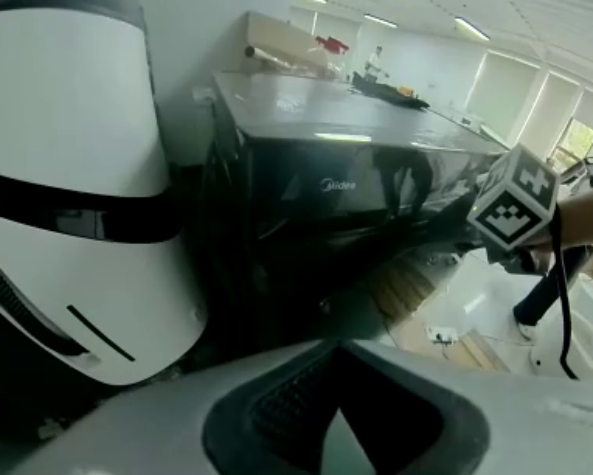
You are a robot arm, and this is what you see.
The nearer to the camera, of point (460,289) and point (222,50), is point (222,50).
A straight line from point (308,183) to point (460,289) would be 1.73 metres long.
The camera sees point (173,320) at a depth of 0.53 metres.
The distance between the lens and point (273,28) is 1.09 metres.
